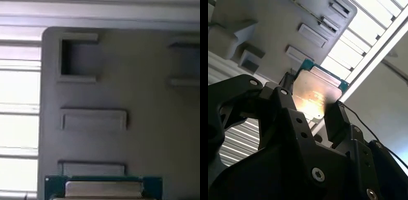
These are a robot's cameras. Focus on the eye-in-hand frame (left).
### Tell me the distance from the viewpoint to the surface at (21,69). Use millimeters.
363 millimeters, roughly.

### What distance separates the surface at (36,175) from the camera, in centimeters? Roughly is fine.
Looks like 36 centimeters.

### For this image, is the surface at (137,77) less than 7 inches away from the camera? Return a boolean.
False

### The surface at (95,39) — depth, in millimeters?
324 millimeters or so.

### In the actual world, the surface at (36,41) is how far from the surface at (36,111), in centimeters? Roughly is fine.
It's about 6 centimeters.

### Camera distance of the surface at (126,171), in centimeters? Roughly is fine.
The depth is 36 centimeters.

